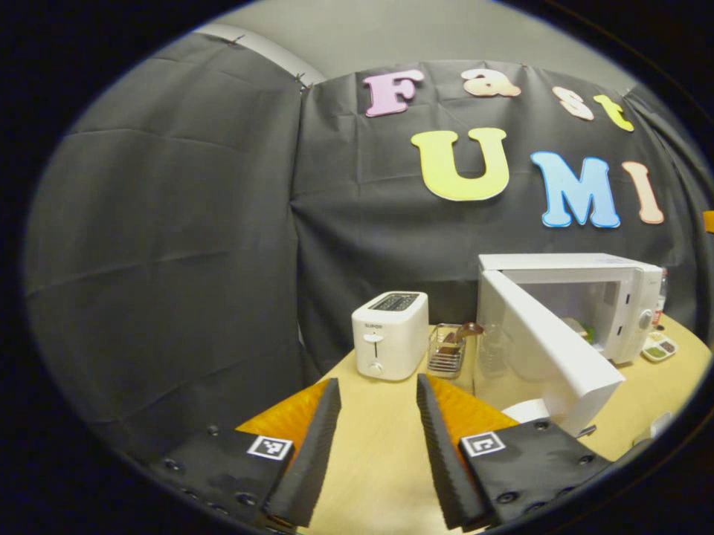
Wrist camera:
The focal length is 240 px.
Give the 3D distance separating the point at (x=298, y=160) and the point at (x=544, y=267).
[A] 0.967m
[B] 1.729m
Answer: A
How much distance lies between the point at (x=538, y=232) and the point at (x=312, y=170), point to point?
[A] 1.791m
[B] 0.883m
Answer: B
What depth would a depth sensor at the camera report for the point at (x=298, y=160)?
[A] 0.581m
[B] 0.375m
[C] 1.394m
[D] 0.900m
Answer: D
